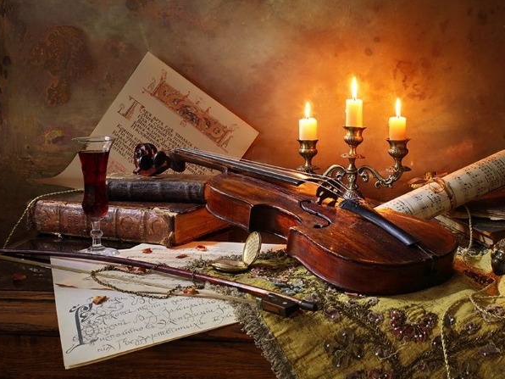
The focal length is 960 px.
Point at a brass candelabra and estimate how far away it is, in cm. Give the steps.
Location: (352, 158)
Endpoints: (300, 154), (410, 169)
Size in pixels = sqrt((410 - 300)^2 + (169 - 154)^2) = 111 px
True size: about 21.4 cm
Depth = focal length * true size / size in pixels = 960 * 21.4 / 111 = 185.1 cm
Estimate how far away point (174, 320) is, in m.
1.43
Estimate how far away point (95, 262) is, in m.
1.64
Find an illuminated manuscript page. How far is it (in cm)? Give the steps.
Location: (135, 309)
Endpoints: (60, 325), (282, 247)
Size in pixels = sqrt((282 - 60)^2 + (325 - 247)^2) = 235 px
True size: about 35.5 cm
Depth = focal length * true size / size in pixels = 960 * 35.5 / 235 = 145.0 cm
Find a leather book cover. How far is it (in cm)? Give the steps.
Location: (125, 220)
Endpoints: (27, 215), (227, 225)
Size in pixels = sqrt((227 - 27)^2 + (225 - 215)^2) = 200 px
True size: about 37.5 cm
Depth = focal length * true size / size in pixels = 960 * 37.5 / 200 = 180.0 cm
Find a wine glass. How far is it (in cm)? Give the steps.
Location: (95, 186)
Endpoints: (92, 136), (99, 253)
Size in pixels = sqrt((99 - 92)^2 + (253 - 136)^2) = 117 px
True size: about 20.7 cm
Depth = focal length * true size / size in pixels = 960 * 20.7 / 117 = 169.8 cm
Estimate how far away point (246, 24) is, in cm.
203.7
